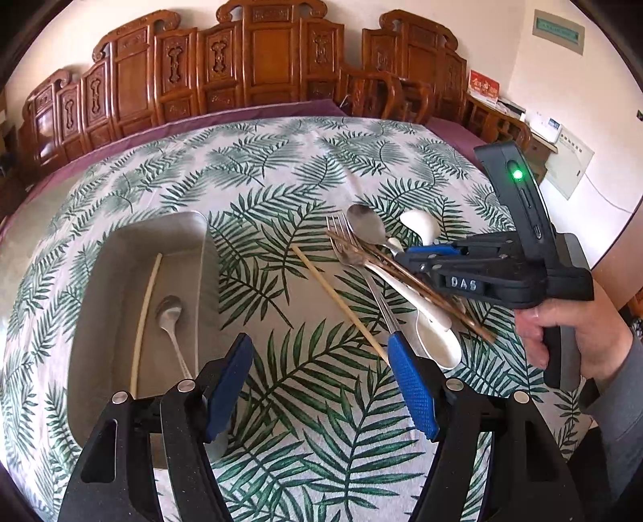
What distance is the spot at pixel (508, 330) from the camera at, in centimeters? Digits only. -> 21.2
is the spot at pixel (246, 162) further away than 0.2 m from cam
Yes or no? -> Yes
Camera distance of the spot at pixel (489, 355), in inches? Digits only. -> 7.7
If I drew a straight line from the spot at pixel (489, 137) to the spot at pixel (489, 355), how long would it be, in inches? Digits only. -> 54.2
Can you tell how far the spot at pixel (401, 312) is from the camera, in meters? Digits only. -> 0.219
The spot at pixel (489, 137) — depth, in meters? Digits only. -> 0.979
